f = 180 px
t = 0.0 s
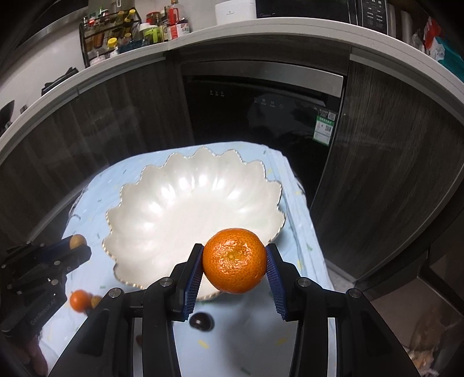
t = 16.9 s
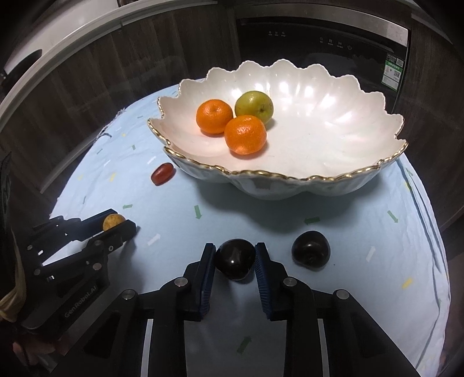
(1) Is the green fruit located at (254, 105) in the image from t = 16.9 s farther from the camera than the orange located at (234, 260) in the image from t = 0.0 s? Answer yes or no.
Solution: Yes.
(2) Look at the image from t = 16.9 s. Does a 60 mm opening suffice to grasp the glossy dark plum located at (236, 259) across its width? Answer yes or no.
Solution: Yes.
